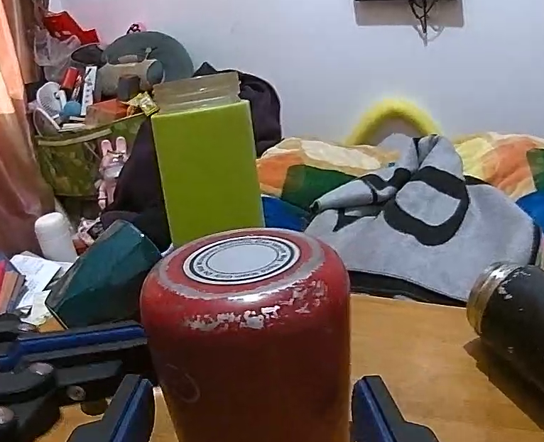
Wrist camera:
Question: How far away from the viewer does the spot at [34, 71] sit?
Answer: 190.1 cm

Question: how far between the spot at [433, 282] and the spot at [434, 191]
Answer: 17.5 cm

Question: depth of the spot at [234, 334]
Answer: 9.7 cm

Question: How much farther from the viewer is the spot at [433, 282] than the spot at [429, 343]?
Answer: 14.7 cm

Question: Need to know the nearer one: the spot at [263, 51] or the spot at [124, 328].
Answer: The spot at [124, 328]

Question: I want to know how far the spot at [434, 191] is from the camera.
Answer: 55.8 cm

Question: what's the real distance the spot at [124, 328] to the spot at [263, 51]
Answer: 182.1 cm

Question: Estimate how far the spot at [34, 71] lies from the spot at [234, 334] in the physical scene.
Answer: 229.9 cm

